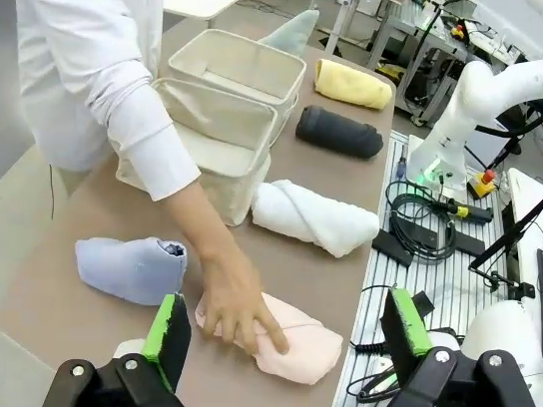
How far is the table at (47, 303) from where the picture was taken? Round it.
about 0.52 m

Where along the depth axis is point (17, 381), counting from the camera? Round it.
about 1.05 m

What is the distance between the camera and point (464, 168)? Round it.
about 1.08 m

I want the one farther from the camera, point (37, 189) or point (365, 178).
point (37, 189)

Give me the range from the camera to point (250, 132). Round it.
about 0.78 m

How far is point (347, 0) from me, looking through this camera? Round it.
about 2.14 m

